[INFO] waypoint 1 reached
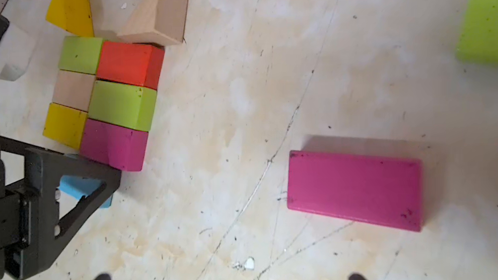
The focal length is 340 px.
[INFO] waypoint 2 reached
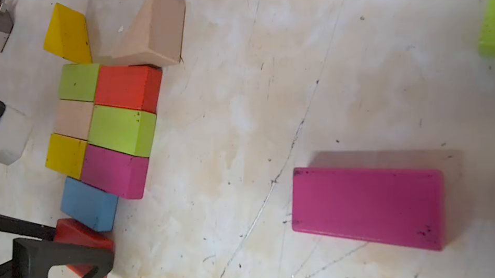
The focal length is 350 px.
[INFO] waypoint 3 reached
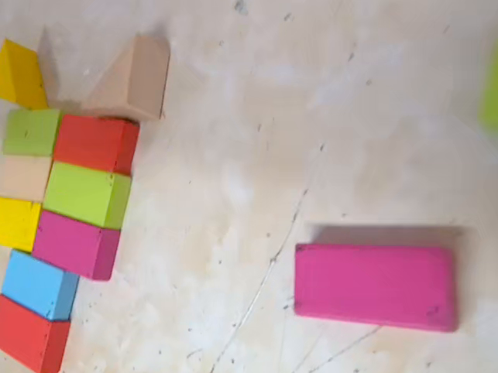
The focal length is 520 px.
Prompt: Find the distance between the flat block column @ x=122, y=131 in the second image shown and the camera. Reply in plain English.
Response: Depth: 25.6 centimeters.

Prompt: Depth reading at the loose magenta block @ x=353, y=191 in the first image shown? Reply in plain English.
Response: The depth is 15.6 centimeters.

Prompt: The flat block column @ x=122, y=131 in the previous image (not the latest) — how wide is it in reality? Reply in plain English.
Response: Around 3.0 centimeters across.

